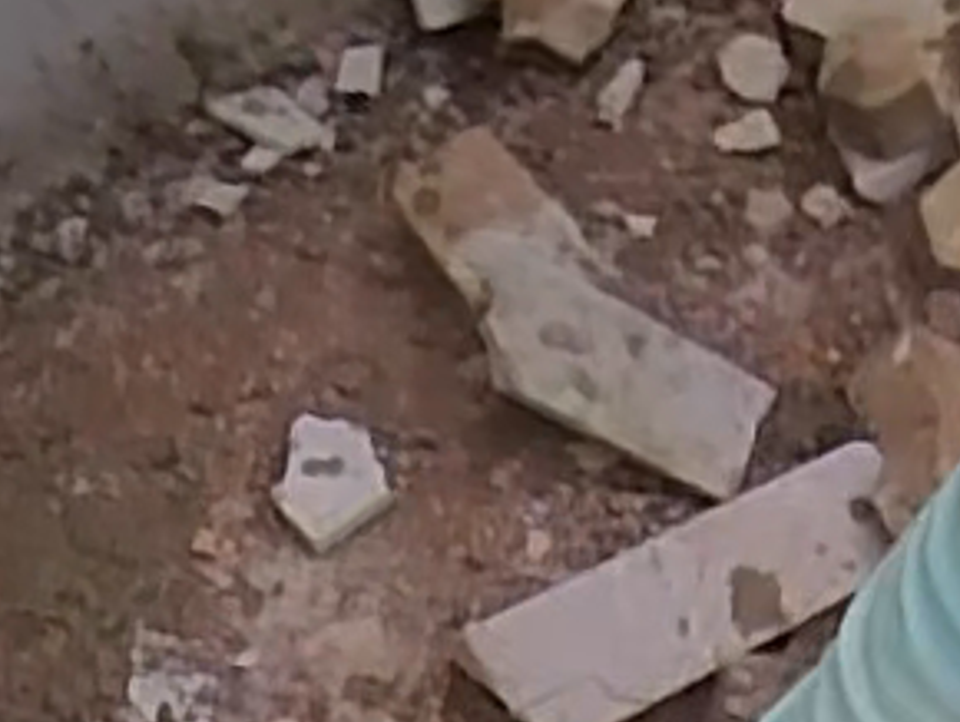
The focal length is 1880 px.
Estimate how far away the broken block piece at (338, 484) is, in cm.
145.7
